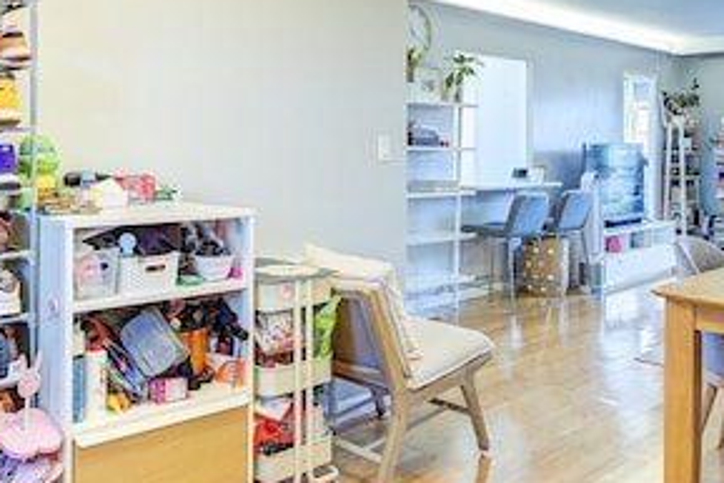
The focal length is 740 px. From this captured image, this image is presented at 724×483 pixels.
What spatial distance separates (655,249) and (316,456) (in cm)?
598

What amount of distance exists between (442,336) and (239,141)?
1.09 m

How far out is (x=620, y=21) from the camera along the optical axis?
7476 millimetres

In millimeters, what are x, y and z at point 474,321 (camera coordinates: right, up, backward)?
(767, -540, -5422)

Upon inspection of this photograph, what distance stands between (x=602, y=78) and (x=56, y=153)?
6.80m

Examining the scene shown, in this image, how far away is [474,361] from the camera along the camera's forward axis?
2892 millimetres

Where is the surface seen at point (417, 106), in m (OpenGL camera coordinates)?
(0.38, 1.00, -5.34)

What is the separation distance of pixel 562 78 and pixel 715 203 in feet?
9.61

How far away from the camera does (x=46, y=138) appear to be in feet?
6.90

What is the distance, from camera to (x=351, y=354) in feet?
9.06

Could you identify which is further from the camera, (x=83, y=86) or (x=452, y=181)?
(x=452, y=181)

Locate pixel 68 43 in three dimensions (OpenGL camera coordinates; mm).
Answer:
(-946, 637, -2228)

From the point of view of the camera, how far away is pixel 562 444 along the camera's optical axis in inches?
127

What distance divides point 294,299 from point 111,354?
0.59 metres

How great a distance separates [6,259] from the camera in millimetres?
1926

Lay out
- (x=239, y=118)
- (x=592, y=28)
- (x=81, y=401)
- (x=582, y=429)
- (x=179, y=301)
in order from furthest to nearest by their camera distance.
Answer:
(x=592, y=28) → (x=582, y=429) → (x=239, y=118) → (x=179, y=301) → (x=81, y=401)

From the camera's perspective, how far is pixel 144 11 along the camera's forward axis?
2.41 meters

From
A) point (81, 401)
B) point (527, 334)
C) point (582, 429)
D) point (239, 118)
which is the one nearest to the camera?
point (81, 401)

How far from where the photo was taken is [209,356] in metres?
2.33

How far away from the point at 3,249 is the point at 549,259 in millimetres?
5138

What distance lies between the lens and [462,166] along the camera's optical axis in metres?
6.09

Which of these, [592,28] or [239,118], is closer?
[239,118]

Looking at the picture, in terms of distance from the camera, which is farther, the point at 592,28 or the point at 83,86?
the point at 592,28
